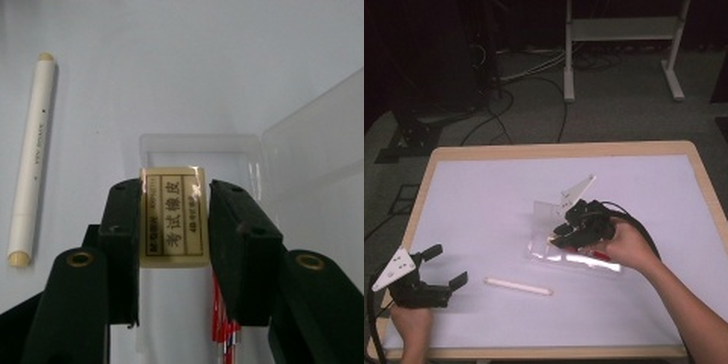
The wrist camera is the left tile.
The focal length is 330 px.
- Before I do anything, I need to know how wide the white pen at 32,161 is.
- 1.4 cm.
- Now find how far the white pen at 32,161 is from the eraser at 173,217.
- 13.8 cm.
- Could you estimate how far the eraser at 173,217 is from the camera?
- 8.5 cm.
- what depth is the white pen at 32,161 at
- 20.0 cm.
